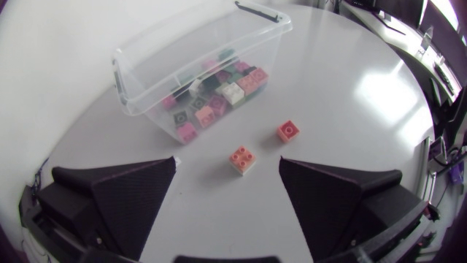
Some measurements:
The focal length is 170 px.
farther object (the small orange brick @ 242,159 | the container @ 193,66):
The small orange brick
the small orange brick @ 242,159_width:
3.4 centimeters
